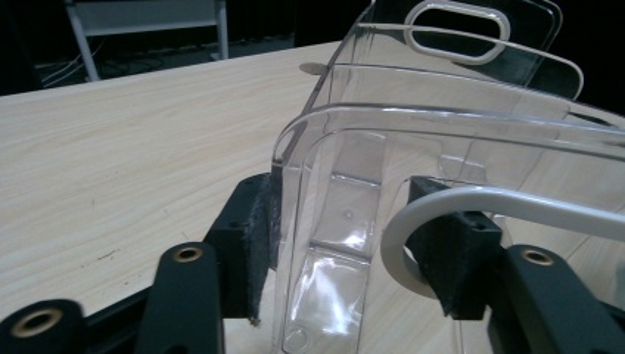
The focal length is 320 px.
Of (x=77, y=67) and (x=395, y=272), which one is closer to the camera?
(x=395, y=272)

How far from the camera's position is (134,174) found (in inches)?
10.04

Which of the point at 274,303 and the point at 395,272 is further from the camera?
the point at 274,303

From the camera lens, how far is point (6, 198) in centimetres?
22.3

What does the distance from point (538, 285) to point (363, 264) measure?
0.520 ft

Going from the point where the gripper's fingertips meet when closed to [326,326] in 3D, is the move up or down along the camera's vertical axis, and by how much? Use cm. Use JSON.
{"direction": "down", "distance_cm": 7.5}

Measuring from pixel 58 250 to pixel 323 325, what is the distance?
0.168 meters

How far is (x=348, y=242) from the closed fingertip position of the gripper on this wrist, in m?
0.118

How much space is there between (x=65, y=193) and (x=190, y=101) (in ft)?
0.543

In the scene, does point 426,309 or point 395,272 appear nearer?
point 395,272

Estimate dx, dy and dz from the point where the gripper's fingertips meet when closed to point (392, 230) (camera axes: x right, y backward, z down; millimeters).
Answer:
(13, 25, 7)

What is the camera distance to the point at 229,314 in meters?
0.077

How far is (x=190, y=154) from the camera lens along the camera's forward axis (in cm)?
28.3

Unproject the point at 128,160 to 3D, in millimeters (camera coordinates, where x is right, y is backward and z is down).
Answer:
(-155, -268, -14)

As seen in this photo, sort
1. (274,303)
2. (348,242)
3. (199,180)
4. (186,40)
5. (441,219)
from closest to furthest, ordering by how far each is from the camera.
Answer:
(441,219), (274,303), (348,242), (199,180), (186,40)

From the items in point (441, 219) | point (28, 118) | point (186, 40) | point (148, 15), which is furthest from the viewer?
point (186, 40)

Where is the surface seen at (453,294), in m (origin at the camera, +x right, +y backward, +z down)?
(0.033, -0.074, 0.027)

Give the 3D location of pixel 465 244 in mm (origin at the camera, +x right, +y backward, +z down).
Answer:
(34, -70, 15)

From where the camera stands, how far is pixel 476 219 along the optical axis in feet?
0.244

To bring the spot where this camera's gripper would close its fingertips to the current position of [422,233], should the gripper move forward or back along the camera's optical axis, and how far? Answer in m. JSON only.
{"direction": "back", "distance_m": 0.023}

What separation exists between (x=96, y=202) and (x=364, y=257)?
0.637 feet

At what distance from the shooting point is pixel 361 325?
0.589ft

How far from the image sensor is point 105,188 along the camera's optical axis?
0.240 metres

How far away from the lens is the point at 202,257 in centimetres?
6.6

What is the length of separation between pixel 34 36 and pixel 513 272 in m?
2.270

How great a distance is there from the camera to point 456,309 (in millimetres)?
74
